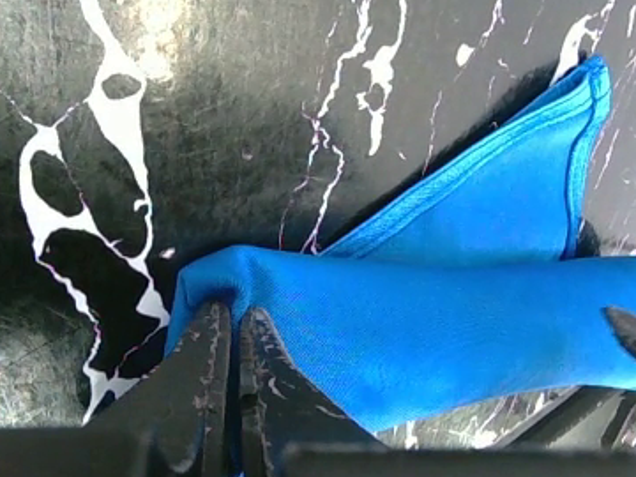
Distance from point column 145, row 382 to point column 469, row 295 (cm)? Number only.
11.9
Please identify which of point column 564, row 59 and point column 145, row 382 is nearest the camera.
point column 145, row 382
Let me know whether point column 283, row 267 is farther from the camera than 7 cm. Return a boolean.
true
Along the viewing direction, how far away is point column 45, row 13 (cm)? Number only.
9.8
depth of point column 576, row 244
(Unit: cm) Number only.
29.4
